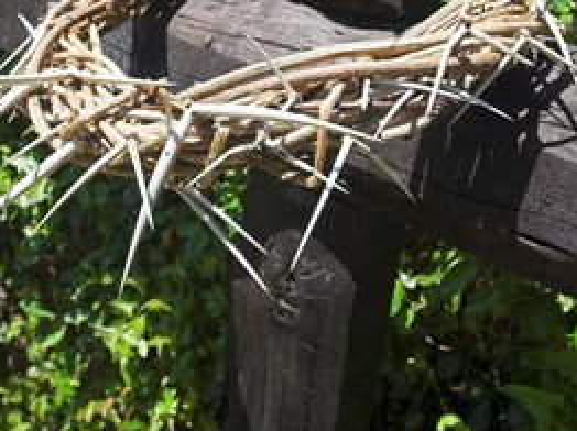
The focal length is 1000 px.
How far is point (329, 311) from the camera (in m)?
0.635
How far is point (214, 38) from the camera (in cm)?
63.0
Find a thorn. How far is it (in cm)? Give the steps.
Position in the image: (157, 185)
Opposite edges: (120, 293), (190, 106)
Span in pixels = √((190 − 120)² + (293 − 106)²) = 200 px
Real span ≈ 8.6 cm
Distance from the camera = focal length × real span / span in pixels = 1000 × 8.6 / 200 = 43.0 cm
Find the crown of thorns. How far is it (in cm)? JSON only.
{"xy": [274, 93], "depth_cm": 46.6}
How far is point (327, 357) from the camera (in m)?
0.643
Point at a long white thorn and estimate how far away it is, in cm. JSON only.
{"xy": [36, 80], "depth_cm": 46.5}
